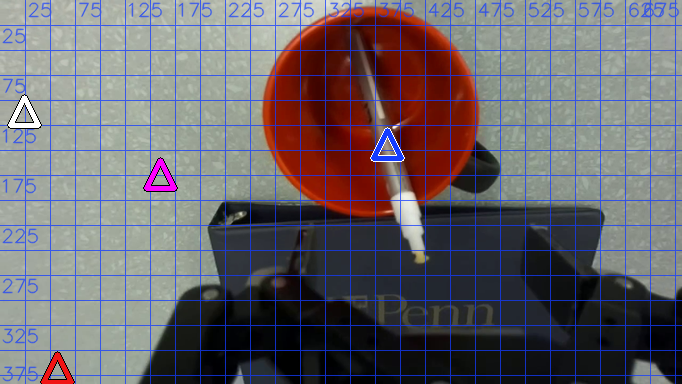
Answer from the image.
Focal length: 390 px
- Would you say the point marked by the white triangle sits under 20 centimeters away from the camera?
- no
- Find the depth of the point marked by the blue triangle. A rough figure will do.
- about 18 centimeters
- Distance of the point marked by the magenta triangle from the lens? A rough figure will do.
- about 28 centimeters
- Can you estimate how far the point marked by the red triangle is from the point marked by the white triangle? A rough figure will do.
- about 27 centimeters
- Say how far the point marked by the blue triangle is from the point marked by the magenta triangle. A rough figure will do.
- about 18 centimeters
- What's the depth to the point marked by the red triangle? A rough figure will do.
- about 39 centimeters
